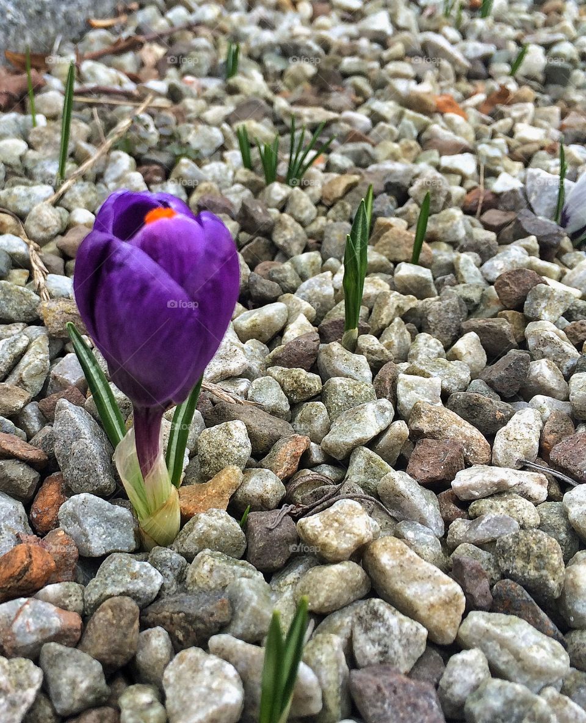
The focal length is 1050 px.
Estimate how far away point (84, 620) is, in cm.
24.9
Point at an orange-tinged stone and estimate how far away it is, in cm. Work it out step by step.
Location: (209, 493)
Edges: (180, 510), (241, 474)
Apparent span = √((241 - 180)² + (510 - 474)²) = 71 px
True span ≈ 1.9 cm
Distance from the camera = focal length · true span / apparent span = 1050 · 1.9 / 71 = 28.1 cm
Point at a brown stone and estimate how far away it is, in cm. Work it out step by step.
Location: (522, 607)
Edges: (494, 585), (564, 642)
Apparent span = √((564 - 494)² + (642 - 585)²) = 90 px
True span ≈ 2.2 cm
Distance from the camera = focal length · true span / apparent span = 1050 · 2.2 / 90 = 25.7 cm
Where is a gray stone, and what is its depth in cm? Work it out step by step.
Location: (515, 649)
Edges: (463, 621), (564, 675)
Apparent span = √((564 - 463)² + (675 - 621)²) = 115 px
True span ≈ 2.6 cm
Distance from the camera = focal length · true span / apparent span = 1050 · 2.6 / 115 = 23.7 cm
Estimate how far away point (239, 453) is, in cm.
29.3
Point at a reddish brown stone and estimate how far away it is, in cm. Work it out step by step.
Location: (47, 504)
Edges: (38, 534), (58, 472)
Apparent span = √((58 - 38)² + (534 - 472)²) = 65 px
True span ≈ 1.7 cm
Distance from the camera = focal length · true span / apparent span = 1050 · 1.7 / 65 = 27.5 cm
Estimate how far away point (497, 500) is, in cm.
28.5
